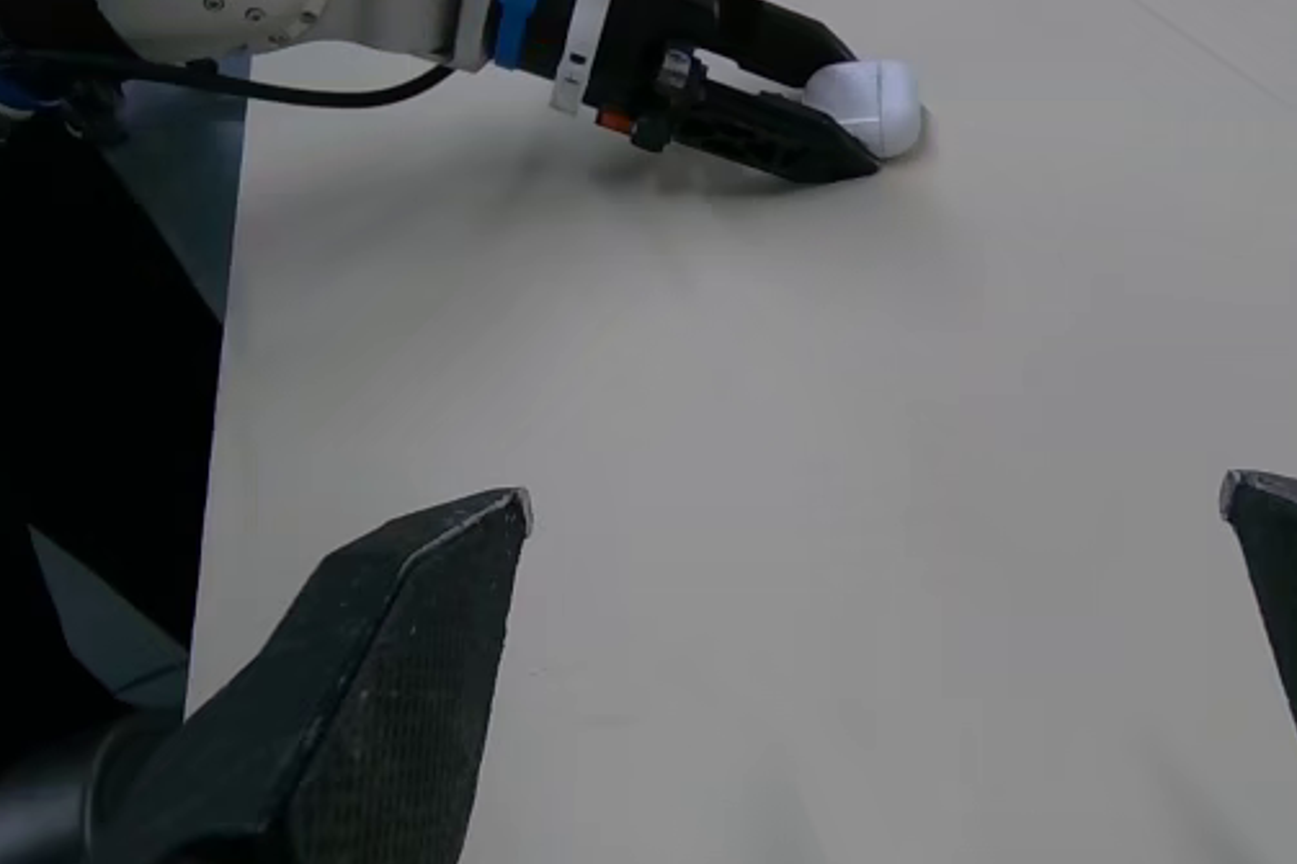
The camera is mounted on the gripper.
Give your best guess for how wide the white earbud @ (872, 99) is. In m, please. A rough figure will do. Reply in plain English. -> About 0.04 metres.
